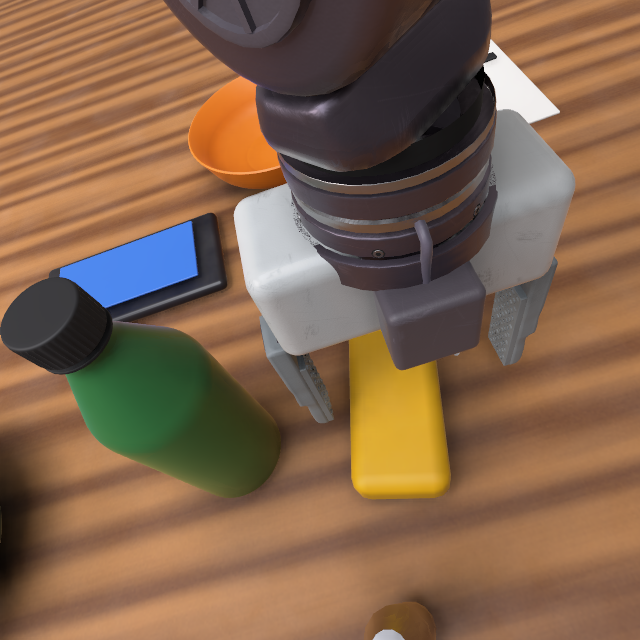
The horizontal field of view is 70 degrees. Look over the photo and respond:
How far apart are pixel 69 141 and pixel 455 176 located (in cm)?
59.2

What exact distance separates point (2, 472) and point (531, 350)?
1.274 feet

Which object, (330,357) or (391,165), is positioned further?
(330,357)

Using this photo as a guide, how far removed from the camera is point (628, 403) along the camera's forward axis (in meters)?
0.263

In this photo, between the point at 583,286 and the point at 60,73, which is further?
the point at 60,73

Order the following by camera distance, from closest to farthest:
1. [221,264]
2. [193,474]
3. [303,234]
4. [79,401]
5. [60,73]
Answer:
[303,234] → [79,401] → [193,474] → [221,264] → [60,73]

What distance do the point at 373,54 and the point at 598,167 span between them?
1.162 feet

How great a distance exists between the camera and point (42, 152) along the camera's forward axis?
1.847 ft

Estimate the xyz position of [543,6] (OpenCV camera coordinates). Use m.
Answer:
(0.234, -0.328, 0.475)

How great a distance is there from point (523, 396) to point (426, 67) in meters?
0.227

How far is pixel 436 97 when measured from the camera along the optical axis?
0.358ft

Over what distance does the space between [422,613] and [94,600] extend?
20.7cm

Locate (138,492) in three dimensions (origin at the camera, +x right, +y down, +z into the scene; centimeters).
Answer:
(-12.2, 11.6, 30.6)

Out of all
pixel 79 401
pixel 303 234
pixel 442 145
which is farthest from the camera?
pixel 79 401

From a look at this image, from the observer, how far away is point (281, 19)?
0.248 ft

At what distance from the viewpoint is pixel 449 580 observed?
240 mm

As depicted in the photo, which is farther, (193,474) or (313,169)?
(193,474)

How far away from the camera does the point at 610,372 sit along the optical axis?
274 millimetres

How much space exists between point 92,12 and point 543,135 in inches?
30.21

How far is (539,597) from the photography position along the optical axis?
22.8cm

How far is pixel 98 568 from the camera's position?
28.6cm

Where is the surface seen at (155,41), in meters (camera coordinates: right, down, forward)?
(-0.234, -0.397, 0.646)

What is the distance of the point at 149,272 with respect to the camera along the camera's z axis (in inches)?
15.16
